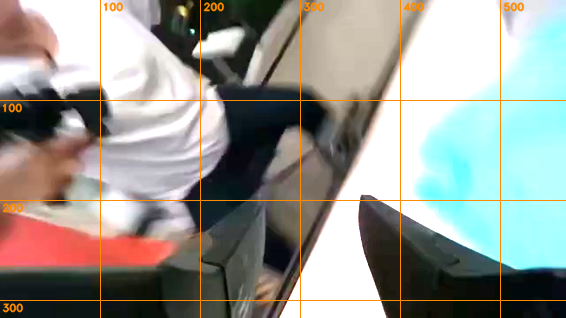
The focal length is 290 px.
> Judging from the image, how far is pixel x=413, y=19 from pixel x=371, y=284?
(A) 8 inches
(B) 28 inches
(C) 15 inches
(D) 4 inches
(C)
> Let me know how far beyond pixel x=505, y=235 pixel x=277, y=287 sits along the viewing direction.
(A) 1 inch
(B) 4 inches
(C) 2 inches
(B)
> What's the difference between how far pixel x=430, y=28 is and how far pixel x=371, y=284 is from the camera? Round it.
5 inches.
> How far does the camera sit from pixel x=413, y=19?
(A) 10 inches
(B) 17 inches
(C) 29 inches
(B)
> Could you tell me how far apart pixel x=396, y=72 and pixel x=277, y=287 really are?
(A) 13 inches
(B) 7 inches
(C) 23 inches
(A)
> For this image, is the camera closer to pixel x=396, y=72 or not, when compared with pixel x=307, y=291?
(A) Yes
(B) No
(B)
